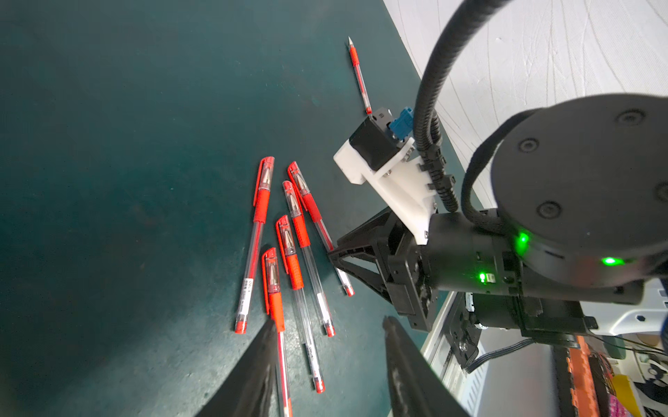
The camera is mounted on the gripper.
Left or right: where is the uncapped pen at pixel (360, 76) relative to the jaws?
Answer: right
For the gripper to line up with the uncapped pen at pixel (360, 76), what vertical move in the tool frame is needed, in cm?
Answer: 8.6 cm up
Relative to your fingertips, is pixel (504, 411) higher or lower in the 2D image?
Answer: lower
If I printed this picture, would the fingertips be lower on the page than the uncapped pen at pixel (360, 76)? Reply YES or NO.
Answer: YES
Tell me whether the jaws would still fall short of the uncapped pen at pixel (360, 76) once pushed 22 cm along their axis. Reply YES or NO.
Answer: YES
